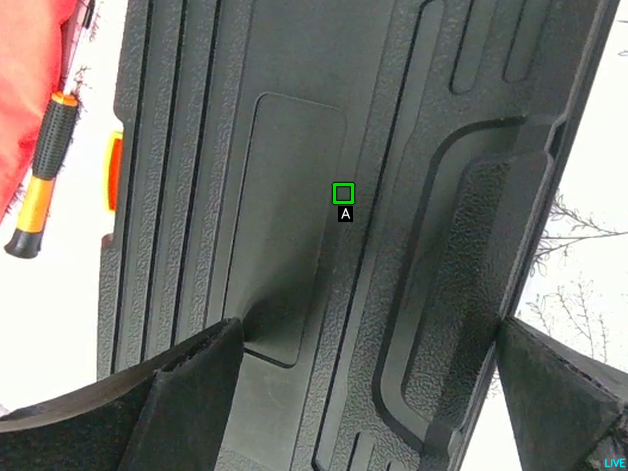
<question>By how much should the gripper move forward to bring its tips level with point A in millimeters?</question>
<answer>17 mm.</answer>
